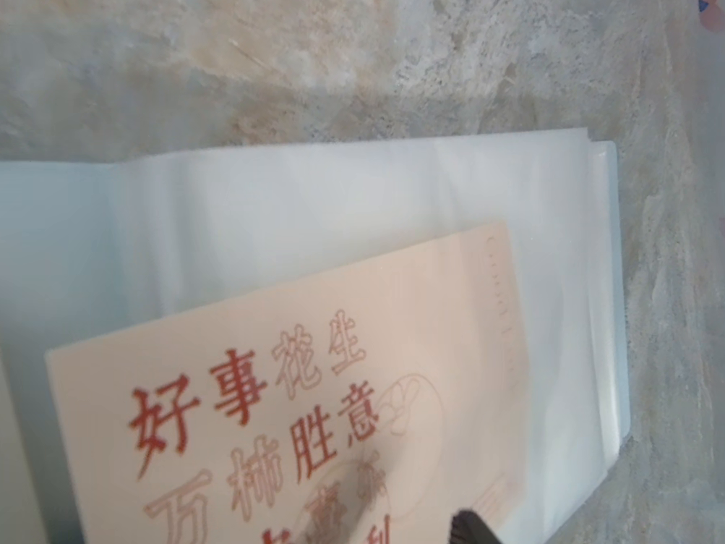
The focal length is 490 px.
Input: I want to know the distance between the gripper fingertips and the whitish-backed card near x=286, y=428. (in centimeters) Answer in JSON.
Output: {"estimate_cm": 2.0}
